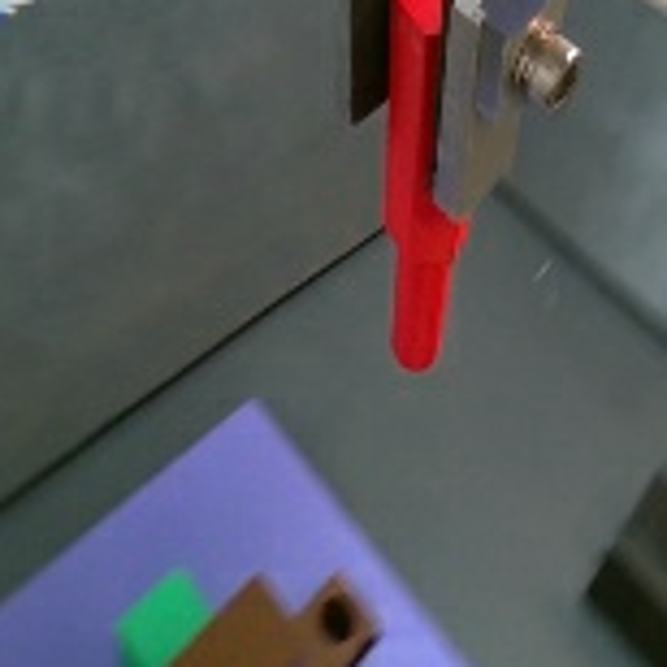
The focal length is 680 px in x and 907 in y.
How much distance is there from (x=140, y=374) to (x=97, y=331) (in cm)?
3.7

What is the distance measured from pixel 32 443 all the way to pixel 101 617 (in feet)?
0.407

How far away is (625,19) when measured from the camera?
633mm

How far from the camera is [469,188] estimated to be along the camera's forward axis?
4.95 inches

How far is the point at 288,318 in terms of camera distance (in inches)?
21.32

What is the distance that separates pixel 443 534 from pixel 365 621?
0.400 ft

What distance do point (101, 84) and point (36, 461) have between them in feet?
0.611

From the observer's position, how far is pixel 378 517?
456mm

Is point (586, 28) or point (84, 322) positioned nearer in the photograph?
point (84, 322)

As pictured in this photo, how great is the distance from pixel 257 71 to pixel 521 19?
17.82 inches

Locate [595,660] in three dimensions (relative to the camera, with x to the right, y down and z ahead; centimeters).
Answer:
(16.3, 15.2, 42.2)

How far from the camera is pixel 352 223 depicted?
1.922 ft

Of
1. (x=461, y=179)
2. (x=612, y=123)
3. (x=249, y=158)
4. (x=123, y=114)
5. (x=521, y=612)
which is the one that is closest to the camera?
(x=461, y=179)

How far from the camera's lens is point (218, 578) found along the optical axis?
36.1 centimetres

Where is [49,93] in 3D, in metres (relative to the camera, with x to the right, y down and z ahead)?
(-0.180, -0.115, 0.434)

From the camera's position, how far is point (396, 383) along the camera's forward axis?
1.709 feet

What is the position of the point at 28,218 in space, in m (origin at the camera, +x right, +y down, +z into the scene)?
(-0.188, -0.054, 0.427)

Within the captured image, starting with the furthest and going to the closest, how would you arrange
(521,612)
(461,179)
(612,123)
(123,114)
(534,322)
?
(612,123) → (534,322) → (123,114) → (521,612) → (461,179)

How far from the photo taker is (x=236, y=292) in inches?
20.31

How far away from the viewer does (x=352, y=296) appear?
56.5 centimetres

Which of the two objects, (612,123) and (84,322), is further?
(612,123)

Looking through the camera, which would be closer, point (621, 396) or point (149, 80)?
point (149, 80)

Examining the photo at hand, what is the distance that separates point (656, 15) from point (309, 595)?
0.533m
